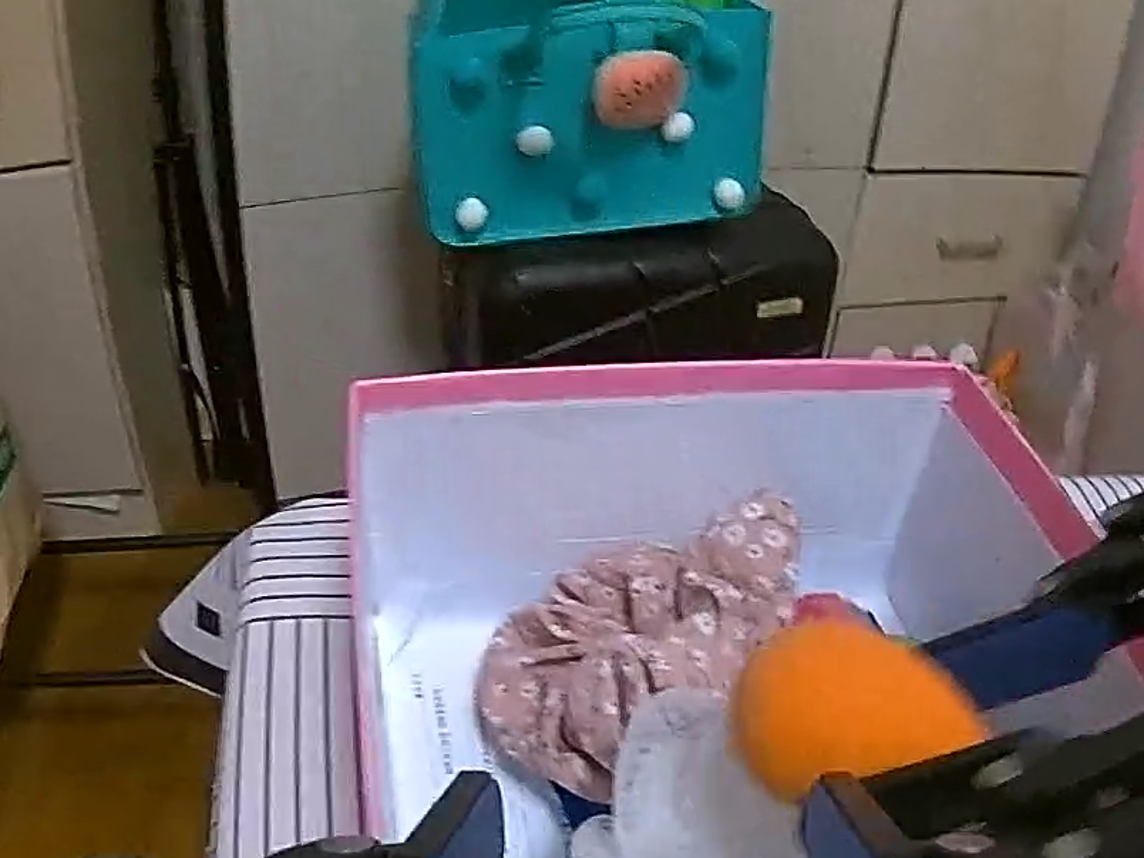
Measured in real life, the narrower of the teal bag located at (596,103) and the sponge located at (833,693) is the sponge.
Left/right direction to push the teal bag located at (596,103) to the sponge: right.
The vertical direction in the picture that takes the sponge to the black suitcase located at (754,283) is up.
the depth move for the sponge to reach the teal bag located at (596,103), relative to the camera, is farther
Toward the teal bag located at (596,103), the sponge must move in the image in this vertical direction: up.
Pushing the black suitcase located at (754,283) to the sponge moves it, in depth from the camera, closer
